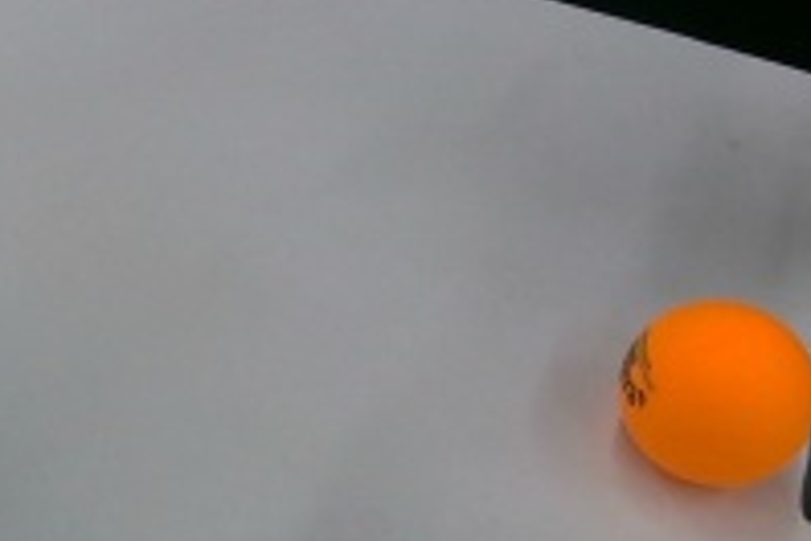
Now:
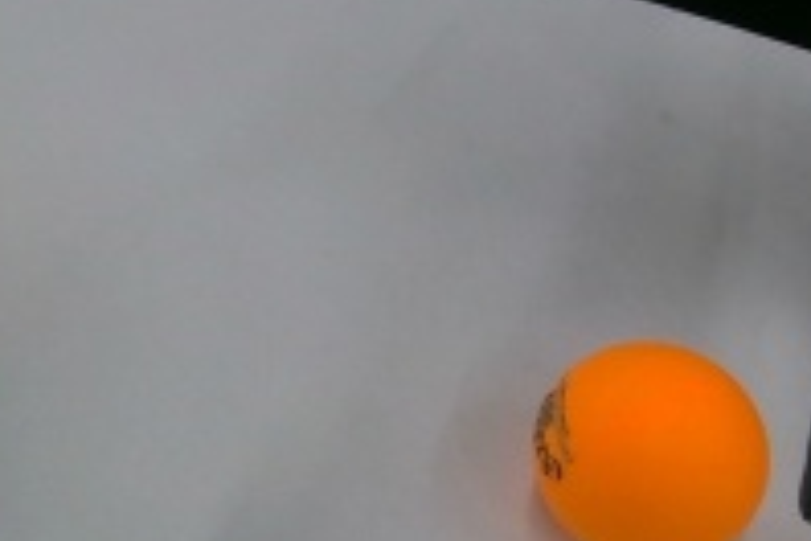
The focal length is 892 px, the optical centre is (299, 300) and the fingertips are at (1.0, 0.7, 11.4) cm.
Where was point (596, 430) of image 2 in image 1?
[674, 366]
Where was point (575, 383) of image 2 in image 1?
[657, 330]
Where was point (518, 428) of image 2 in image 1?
[605, 382]
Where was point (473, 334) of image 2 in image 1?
[564, 309]
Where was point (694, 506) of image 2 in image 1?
[757, 433]
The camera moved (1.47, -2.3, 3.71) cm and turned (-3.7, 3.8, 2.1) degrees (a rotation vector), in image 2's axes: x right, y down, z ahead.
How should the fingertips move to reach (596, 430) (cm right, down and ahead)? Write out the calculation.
Same point in image 1: (674, 366)
Lens distortion: small
Without the rotation = (674, 366) rotated by (3.7, -3.8, -2.1) degrees = (606, 295)
Shift in y = 295 - 430 = -135 px
Pixels from centre = 295 - 300 = -5 px
Depth = (focal length * move down - pixels from centre * move ahead) / shift = (892 * (-2.3) - (-5) * 3.71) / (-135) = (-2051.6 - (-18.55)) / (-135) = -2033.05 / (-135) = 15.1 cm
Right of the camera = (x - centre x) * depth / focal length = (596 - 299) * 15.1 / 892 = 5.0 cm
Down from the camera = (y - centre y) * depth / focal length = (430 - 300) * 15.1 / 892 = 2.2 cm
Offset = (right, down, depth) - fingertips = (5.0, 2.2, 15.1) - (1.0, 0.7, 11.4) = (4.0, 1.5, 3.7) cm
Between the fingers? no
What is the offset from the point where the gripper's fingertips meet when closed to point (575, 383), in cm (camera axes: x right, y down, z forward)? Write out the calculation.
Same point in image 1: (657, 330)
Lens distortion: small
Without the rotation = (657, 330) rotated by (3.7, -3.8, -2.1) degrees = (590, 261)
Shift in y = 261 - 383 = -122 px
Pixels from centre = 261 - 300 = -39 px
Depth = (focal length * move down - pixels from centre * move ahead) / shift = (892 * (-2.3) - (-39) * 3.71) / (-122) = (-2051.6 - (-144.69)) / (-122) = -1906.91 / (-122) = 15.6 cm
Right of the camera = (x - centre x) * depth / focal length = (575 - 299) * 15.6 / 892 = 4.8 cm
Down from the camera = (y - centre y) * depth / focal length = (383 - 300) * 15.6 / 892 = 1.5 cm
Offset = (right, down, depth) - fingertips = (4.8, 1.5, 15.6) - (1.0, 0.7, 11.4) = (3.8, 0.8, 4.2) cm
Between the fingers? no
